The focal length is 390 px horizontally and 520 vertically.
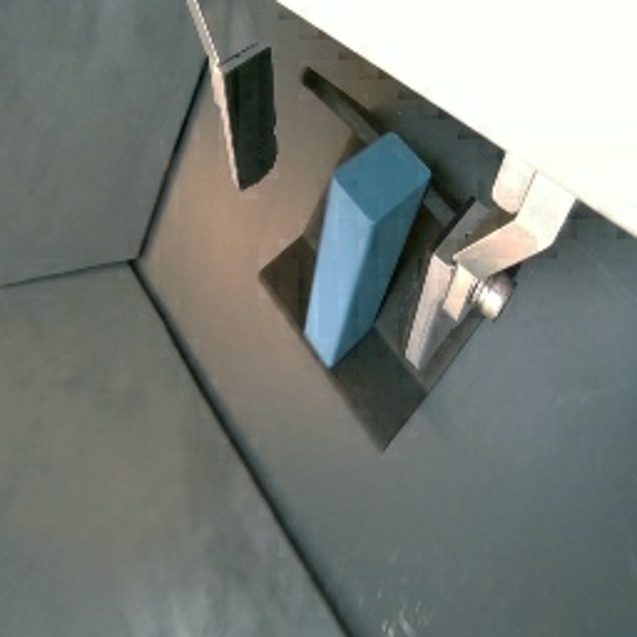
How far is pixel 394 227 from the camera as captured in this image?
0.568 ft

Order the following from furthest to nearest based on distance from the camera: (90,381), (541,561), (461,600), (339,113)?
(90,381), (461,600), (541,561), (339,113)

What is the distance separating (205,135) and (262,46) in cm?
20.4

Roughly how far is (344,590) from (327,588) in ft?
0.052

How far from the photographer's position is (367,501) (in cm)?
27.7

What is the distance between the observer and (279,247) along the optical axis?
0.299 metres

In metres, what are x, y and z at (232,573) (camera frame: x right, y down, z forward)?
(-0.061, 0.149, 0.299)

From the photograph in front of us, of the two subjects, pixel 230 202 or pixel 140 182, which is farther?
pixel 140 182

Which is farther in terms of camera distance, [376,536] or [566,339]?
[376,536]

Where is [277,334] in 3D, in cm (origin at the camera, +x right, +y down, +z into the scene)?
(-2.7, 1.0, 30.7)

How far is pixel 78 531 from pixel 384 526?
9.54 inches

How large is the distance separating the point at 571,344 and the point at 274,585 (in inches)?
9.37

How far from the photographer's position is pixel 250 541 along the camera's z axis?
30.7 centimetres

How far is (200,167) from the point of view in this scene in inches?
13.27

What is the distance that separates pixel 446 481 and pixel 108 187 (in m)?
0.339

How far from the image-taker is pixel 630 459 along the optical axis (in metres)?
0.194

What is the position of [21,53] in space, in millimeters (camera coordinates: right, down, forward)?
(-230, -157, 305)

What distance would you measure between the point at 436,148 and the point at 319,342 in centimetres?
11.2

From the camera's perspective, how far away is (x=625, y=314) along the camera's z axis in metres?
0.191

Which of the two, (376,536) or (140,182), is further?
(140,182)

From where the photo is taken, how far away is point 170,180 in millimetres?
358

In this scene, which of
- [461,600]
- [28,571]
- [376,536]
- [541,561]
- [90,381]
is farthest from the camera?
[90,381]

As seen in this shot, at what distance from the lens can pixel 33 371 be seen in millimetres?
356
